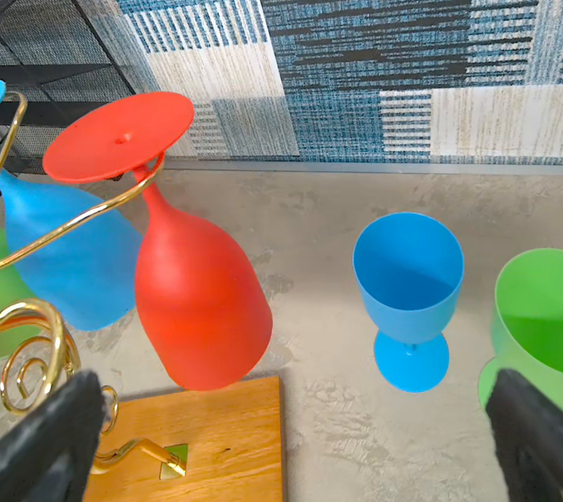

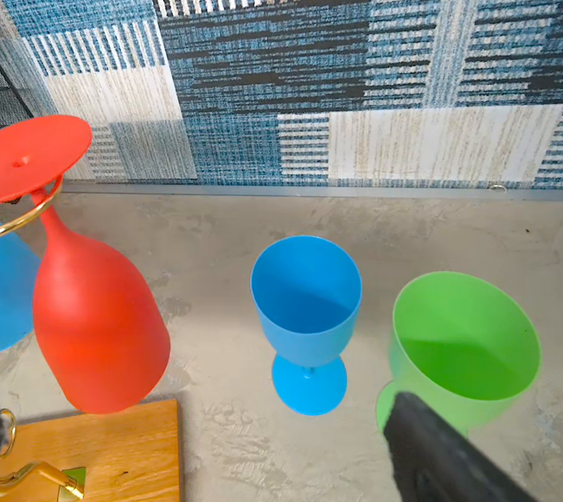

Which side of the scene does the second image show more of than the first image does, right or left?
right

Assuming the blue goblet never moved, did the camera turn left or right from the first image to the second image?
right

